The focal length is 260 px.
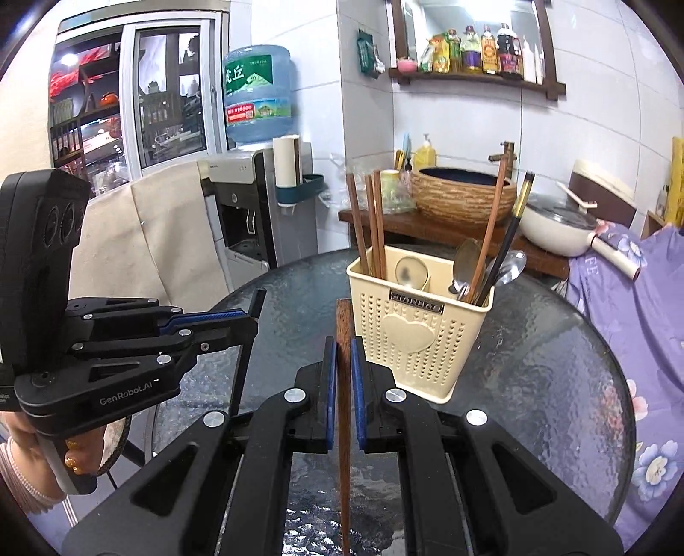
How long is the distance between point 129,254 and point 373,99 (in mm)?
1157

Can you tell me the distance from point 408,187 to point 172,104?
3.527ft

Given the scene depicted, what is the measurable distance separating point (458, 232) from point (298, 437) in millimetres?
775

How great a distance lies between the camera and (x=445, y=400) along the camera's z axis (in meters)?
0.281

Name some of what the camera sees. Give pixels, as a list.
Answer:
- brown wooden chopstick [343, 428]

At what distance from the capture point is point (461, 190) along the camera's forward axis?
67.7cm

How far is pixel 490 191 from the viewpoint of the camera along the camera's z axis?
25.70 inches

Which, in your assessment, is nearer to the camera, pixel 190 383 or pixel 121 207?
pixel 190 383

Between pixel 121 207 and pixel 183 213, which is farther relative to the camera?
pixel 183 213

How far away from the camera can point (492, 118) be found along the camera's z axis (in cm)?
81.8

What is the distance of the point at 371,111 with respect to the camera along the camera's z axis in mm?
926

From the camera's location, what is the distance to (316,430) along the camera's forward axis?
6.7 cm

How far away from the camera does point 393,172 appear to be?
1.075m

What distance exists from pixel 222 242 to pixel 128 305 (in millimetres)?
1070

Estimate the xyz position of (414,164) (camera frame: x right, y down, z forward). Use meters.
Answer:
(0.319, -0.491, 1.063)

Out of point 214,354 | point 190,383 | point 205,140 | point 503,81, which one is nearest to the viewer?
point 190,383

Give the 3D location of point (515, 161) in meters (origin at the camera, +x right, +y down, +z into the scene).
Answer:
(0.725, -0.479, 0.846)

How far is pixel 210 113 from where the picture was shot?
874mm
